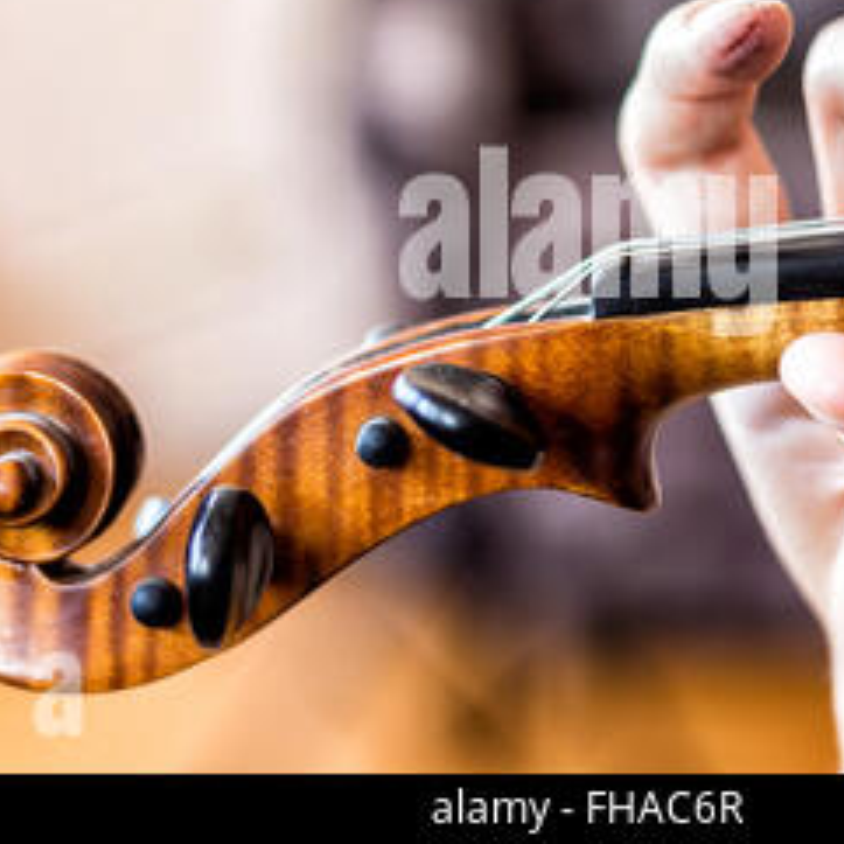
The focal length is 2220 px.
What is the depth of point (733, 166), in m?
0.366
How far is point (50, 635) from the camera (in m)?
0.313
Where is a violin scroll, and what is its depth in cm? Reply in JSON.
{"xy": [246, 506], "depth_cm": 30.6}
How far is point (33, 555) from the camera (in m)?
0.305
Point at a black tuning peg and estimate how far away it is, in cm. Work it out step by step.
Pixel: (225, 565)
Edge pixels: (211, 646), (239, 492)
Size in the image = sqrt((239 - 211)^2 + (646 - 492)^2) = 157 px
True size ≈ 2.1 cm
Depth = focal length * true size / size in the image = 2220 * 2.1 / 157 = 29.7 cm
